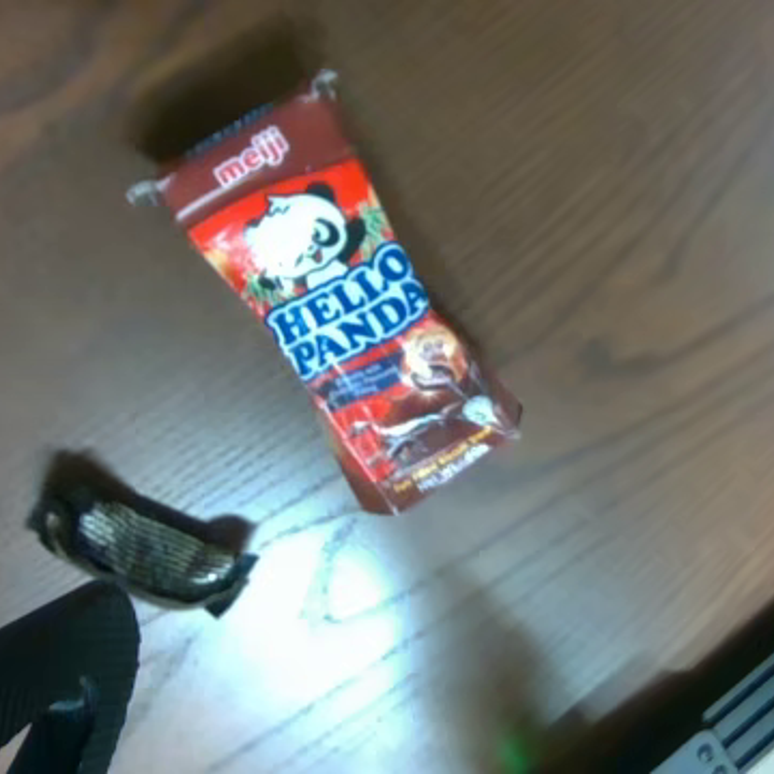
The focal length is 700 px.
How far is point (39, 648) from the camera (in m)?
0.074
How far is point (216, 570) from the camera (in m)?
0.270
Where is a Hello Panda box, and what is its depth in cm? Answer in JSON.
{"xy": [271, 201], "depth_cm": 21.6}
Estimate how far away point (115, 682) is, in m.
0.090
